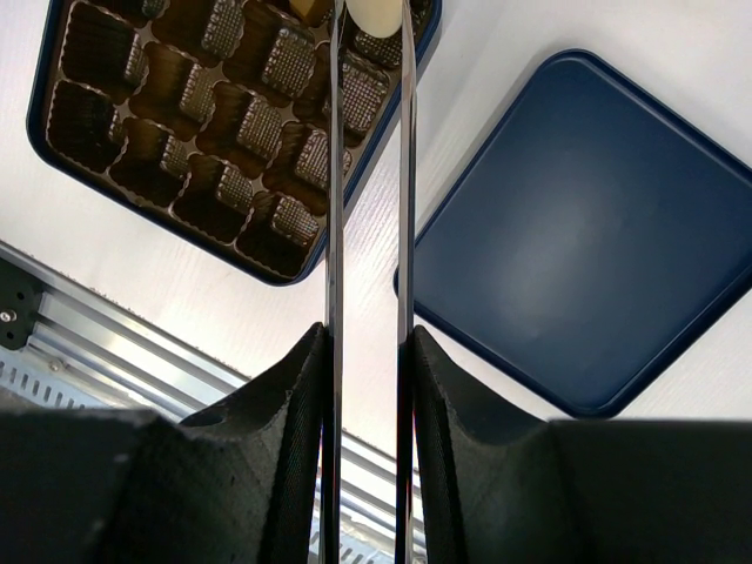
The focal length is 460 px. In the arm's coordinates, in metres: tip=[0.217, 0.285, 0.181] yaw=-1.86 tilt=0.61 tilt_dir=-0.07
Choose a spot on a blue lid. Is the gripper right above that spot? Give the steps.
Blue lid: at (585, 247)
Spot straight below the gripper: (411, 241)
Error right in the image ≈ 0.111 m
Error up in the image ≈ 0.000 m
Image right, in the arm's axes = (cos(yaw), sin(yaw)) = (cos(-1.86), sin(-1.86)) = (-0.285, -0.958)
Image up, in the arm's axes = (-sin(yaw), cos(yaw)) = (0.958, -0.285)
Move = error right × image right + error up × image up = 0.111 × (-0.285, -0.958) + 0.000 × (0.958, -0.285) = (-0.032, -0.106) m
New position = tip + move = (0.217, 0.285) + (-0.032, -0.106) = (0.185, 0.179) m
Distance to move = √((-0.032)² + (-0.106)²) = 0.111 m
Lined up (within 0.02 m)? 0.111 ≥ 0.02, so no
